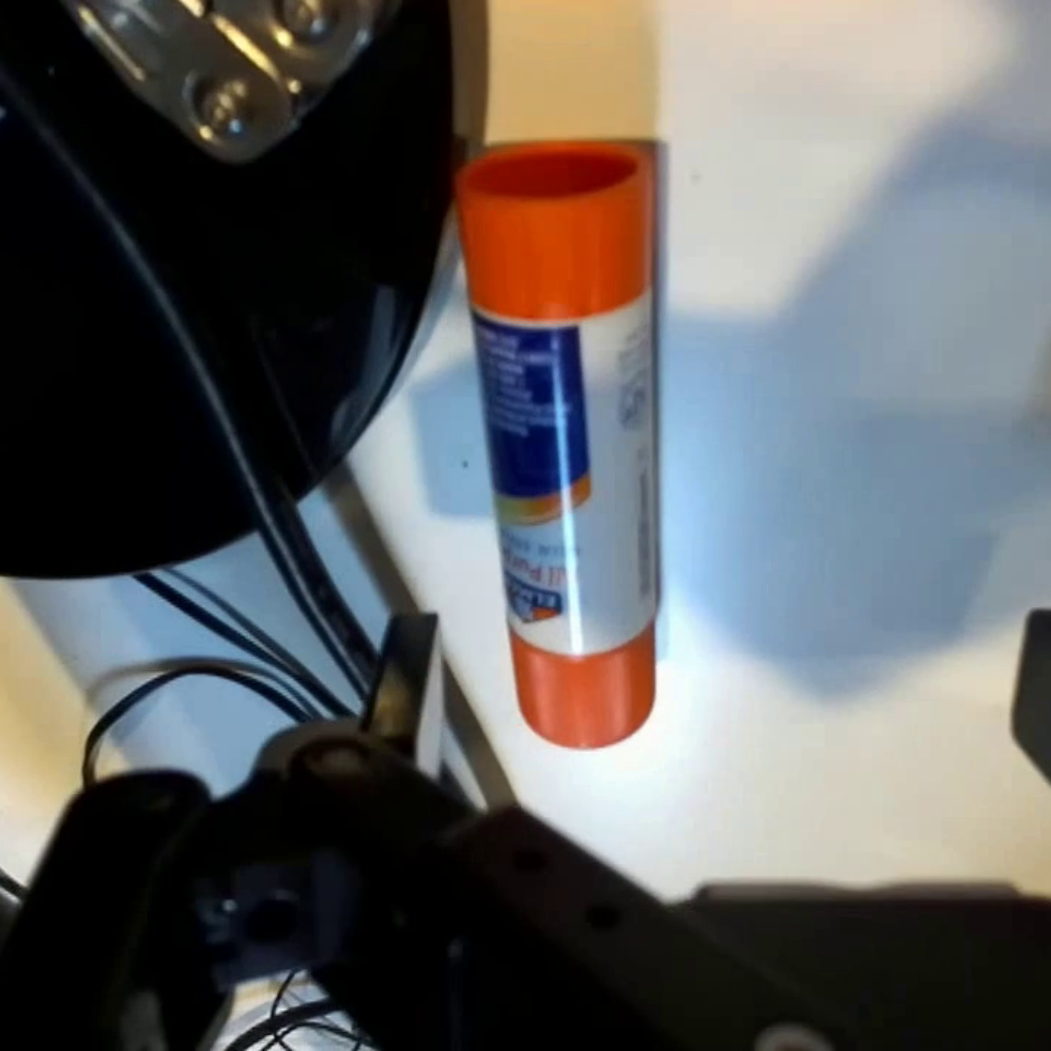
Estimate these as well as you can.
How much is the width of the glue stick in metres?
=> 0.025 m
